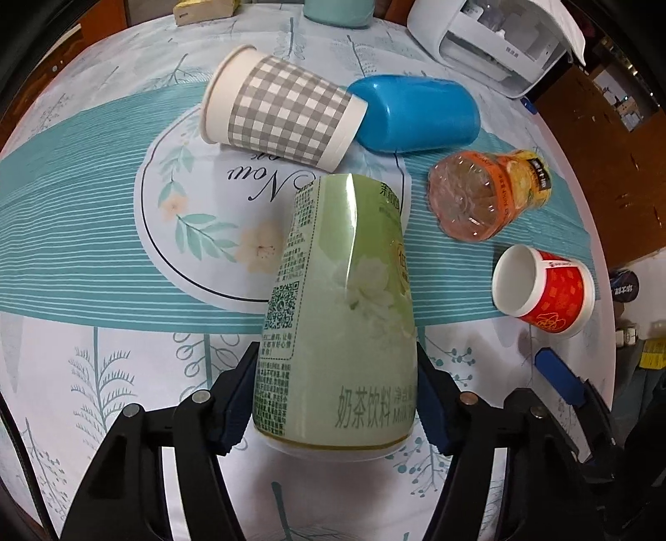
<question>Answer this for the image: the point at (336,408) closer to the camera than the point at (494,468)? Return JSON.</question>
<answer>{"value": true}</answer>
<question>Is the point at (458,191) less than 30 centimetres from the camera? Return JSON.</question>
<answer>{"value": true}</answer>
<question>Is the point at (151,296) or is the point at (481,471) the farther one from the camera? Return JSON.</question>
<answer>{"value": "point at (151,296)"}</answer>
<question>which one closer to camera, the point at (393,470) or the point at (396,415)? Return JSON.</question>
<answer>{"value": "point at (396,415)"}</answer>
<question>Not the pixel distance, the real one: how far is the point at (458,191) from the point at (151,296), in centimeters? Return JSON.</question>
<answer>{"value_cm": 19.9}</answer>
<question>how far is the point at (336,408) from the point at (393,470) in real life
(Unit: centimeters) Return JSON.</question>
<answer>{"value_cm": 10.8}</answer>
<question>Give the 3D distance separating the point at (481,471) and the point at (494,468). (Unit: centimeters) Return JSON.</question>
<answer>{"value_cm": 17.9}</answer>
